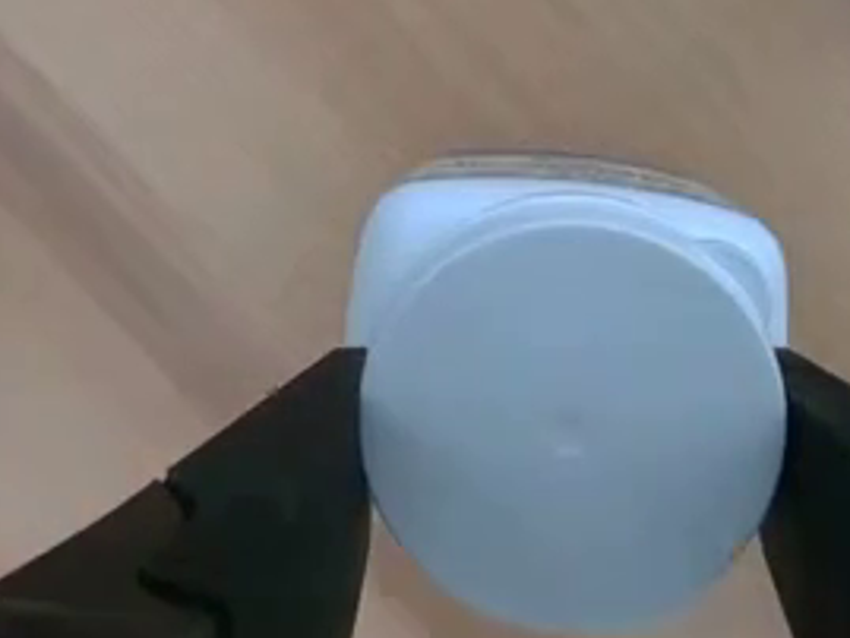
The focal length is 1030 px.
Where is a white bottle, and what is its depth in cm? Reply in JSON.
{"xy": [560, 409], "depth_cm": 9.3}
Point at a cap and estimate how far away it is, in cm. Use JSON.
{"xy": [399, 475], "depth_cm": 9.4}
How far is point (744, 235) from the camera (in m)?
0.11
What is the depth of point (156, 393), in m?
0.34
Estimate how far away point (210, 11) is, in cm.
18.8
